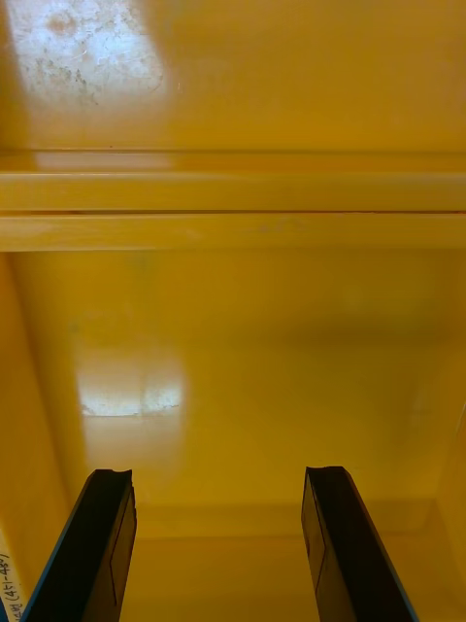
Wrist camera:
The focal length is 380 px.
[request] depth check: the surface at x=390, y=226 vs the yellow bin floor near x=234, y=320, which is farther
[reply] yellow bin floor near x=234, y=320
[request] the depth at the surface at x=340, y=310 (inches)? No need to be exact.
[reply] 9
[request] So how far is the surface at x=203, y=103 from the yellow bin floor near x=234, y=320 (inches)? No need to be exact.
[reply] 5
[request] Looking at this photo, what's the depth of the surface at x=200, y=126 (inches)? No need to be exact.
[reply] 8
